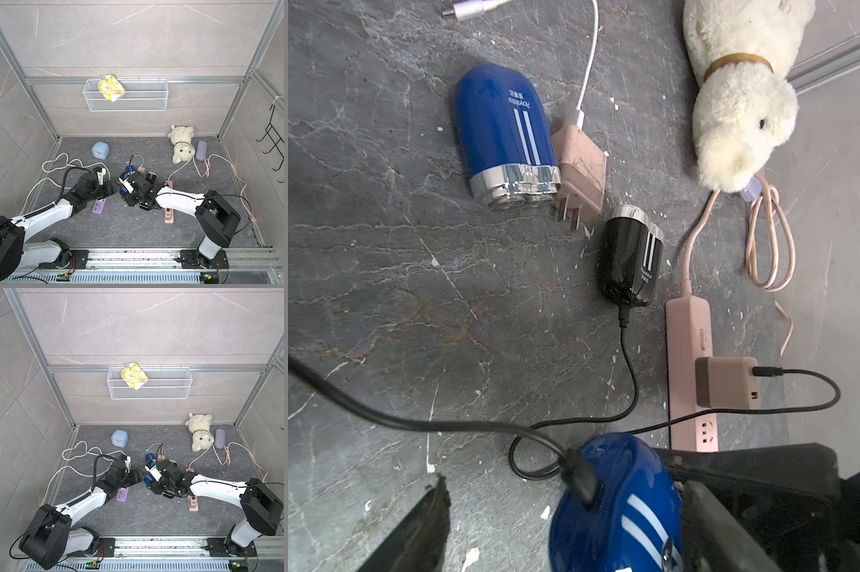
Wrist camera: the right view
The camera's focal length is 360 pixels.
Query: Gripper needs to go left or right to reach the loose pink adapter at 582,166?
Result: Right.
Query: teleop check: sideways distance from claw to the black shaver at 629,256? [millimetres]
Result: Right by 47 mm.
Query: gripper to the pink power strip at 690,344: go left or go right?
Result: Right.
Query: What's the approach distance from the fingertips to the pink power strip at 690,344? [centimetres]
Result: 21.5 cm.
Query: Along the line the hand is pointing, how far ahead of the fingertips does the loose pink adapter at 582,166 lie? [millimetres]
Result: 187 mm.
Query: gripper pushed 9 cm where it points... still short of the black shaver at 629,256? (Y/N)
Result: Y.
